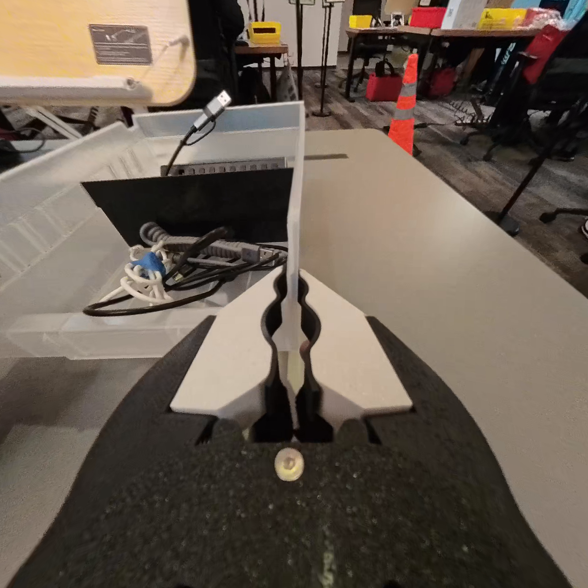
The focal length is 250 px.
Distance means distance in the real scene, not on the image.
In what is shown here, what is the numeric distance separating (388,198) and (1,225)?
427 mm

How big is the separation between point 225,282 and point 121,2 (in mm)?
389

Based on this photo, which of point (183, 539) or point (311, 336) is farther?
point (311, 336)

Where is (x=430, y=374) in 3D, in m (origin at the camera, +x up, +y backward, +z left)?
(-0.024, -0.072, -0.040)

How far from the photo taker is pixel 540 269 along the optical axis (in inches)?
11.16

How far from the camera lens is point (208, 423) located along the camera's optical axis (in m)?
0.061

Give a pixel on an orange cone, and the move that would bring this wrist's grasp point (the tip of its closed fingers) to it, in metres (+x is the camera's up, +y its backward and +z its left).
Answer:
(405,105), offset (1.099, -1.304, -0.662)

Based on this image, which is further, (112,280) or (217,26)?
(217,26)

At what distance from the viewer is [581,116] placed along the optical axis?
2.081 meters

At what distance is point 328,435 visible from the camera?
16.2 centimetres

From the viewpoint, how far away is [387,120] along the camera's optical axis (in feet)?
9.802

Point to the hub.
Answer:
[226, 167]

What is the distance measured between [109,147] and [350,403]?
0.339m

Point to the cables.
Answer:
(241, 251)

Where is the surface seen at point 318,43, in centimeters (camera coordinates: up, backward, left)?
(500.8, -492.8, -49.9)

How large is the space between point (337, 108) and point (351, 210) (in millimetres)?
3819

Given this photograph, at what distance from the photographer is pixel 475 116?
2947 millimetres

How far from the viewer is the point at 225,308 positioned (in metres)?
0.099

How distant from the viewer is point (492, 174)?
201.2 centimetres

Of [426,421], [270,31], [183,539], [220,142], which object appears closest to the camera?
[183,539]
